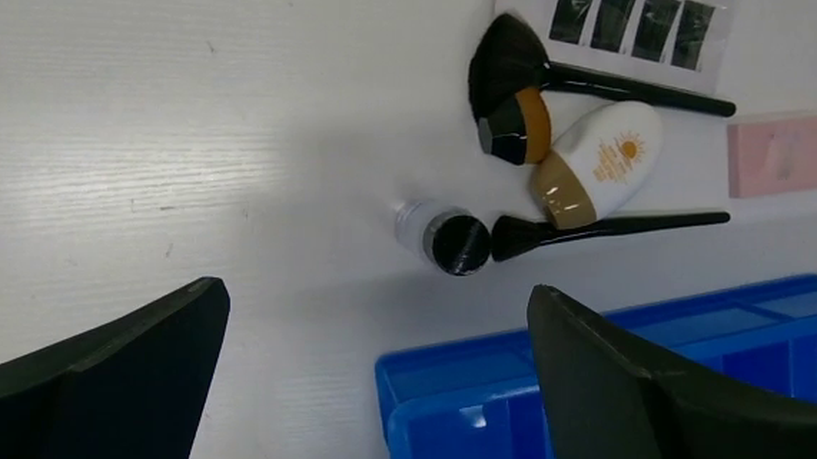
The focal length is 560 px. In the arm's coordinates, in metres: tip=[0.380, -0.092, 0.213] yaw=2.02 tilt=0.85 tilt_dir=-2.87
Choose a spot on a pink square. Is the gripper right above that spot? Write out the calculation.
Pink square: at (776, 155)
Spot straight below the gripper: (323, 240)
Error right in the picture ≈ 0.309 m
Error up in the picture ≈ 0.059 m
Picture right, in the arm's axes = (cos(yaw), sin(yaw)) = (cos(2.02), sin(2.02)) = (-0.434, 0.901)
Picture up, in the arm's axes = (-sin(yaw), cos(yaw)) = (-0.901, -0.434)
Move = error right × picture right + error up × picture up = 0.309 × (-0.434, 0.901) + 0.059 × (-0.901, -0.434) = (-0.187, 0.253) m
New position = tip + move = (0.380, -0.092) + (-0.187, 0.253) = (0.193, 0.161) m
Distance to move = √((-0.187)² + 0.253²) = 0.315 m
Lined up (within 0.02 m)? 0.315 ≥ 0.02, so no
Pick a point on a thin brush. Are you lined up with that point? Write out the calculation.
Thin brush: at (515, 236)
Spot straight below the gripper: (323, 240)
Error right in the picture ≈ 0.119 m
Error up in the picture ≈ 0.003 m
Picture right, in the arm's axes = (cos(yaw), sin(yaw)) = (cos(2.02), sin(2.02)) = (-0.434, 0.901)
Picture up, in the arm's axes = (-sin(yaw), cos(yaw)) = (-0.901, -0.434)
Move = error right × picture right + error up × picture up = 0.119 × (-0.434, 0.901) + 0.003 × (-0.901, -0.434) = (-0.054, 0.106) m
New position = tip + move = (0.380, -0.092) + (-0.054, 0.106) = (0.326, 0.014) m
Distance to move = √((-0.054)² + 0.106²) = 0.119 m
Lined up (within 0.02 m)? 0.119 ≥ 0.02, so no
